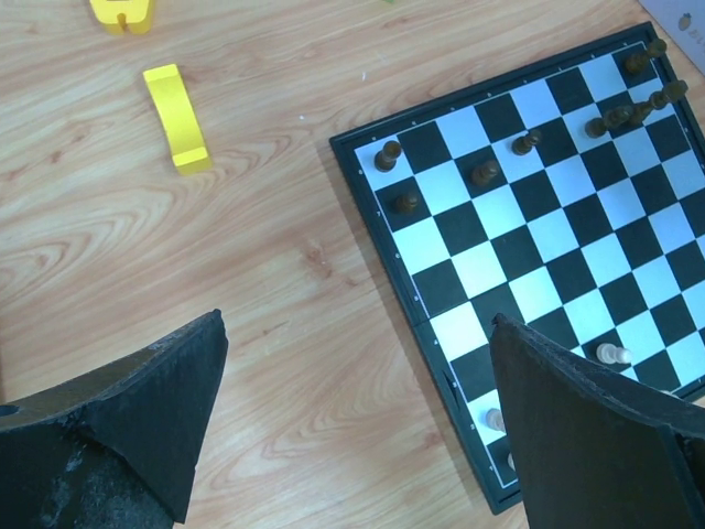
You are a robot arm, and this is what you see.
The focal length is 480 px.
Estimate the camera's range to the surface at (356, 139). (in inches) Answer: 14.6
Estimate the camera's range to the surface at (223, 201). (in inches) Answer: 14.7
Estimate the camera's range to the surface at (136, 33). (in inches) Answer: 14.8
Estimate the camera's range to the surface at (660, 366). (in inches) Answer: 15.3
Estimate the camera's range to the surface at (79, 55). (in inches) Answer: 14.5
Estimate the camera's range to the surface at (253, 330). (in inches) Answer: 14.4
